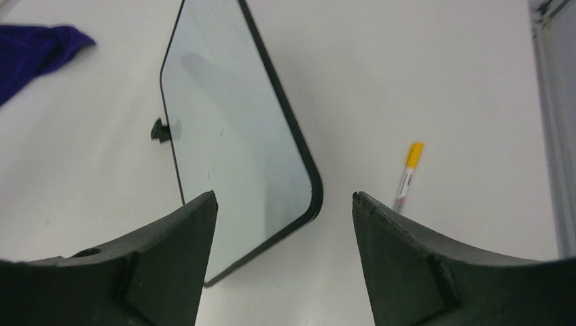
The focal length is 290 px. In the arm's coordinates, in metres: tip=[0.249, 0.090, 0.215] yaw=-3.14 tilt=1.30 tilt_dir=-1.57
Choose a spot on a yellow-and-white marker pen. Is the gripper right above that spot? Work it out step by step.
Yellow-and-white marker pen: pixel (413, 157)
Where the gripper would land: (284, 214)
Gap right in the picture ≈ 0.169 m
Gap up in the picture ≈ 0.119 m
Picture right, in the arm's axes = (cos(yaw), sin(yaw)) = (cos(-3.14), sin(-3.14)) = (-1.000, -0.002)
Picture up, in the arm's axes = (-sin(yaw), cos(yaw)) = (0.002, -1.000)
Move = gap right · picture right + gap up · picture up = 0.169 · (-1.000, -0.002) + 0.119 · (0.002, -1.000) = (-0.169, -0.119) m
New position = tip + move = (0.249, 0.090) + (-0.169, -0.119) = (0.080, -0.029) m
Length of the move = √((-0.169)² + (-0.119)²) = 0.207 m
Lined up (within 0.02 m)? 0.207 ≥ 0.02, so no
